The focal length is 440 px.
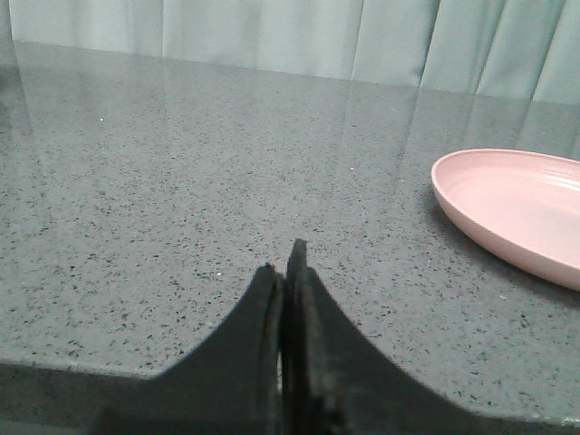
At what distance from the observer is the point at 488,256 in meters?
0.29

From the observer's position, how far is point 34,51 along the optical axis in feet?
2.29

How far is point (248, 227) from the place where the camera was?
291mm

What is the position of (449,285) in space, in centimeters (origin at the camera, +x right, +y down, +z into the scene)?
(9.1, 5.0, 25.6)

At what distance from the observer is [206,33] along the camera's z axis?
0.73 metres

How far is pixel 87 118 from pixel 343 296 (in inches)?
13.30

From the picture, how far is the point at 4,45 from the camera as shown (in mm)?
707

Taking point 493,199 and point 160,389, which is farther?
point 493,199

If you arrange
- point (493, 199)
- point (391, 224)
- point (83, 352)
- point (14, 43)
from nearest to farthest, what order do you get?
1. point (83, 352)
2. point (391, 224)
3. point (493, 199)
4. point (14, 43)

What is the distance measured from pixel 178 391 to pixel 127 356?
0.467ft

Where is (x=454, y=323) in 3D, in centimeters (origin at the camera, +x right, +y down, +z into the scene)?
(8.3, 6.4, 22.7)

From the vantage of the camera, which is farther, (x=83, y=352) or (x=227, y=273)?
(x=227, y=273)

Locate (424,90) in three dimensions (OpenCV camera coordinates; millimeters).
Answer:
(220, -177, 735)

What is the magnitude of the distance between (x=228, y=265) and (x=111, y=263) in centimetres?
6.3

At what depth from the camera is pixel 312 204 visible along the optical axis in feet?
1.08

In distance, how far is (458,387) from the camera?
191 mm

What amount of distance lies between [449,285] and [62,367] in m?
0.20

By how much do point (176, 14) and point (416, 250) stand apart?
1.970ft

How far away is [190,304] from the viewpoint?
0.721 ft

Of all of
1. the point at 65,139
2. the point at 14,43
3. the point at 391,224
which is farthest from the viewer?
the point at 14,43

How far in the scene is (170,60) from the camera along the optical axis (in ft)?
2.42

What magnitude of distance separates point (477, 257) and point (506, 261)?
0.65 inches

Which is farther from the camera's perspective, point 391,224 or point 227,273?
point 391,224
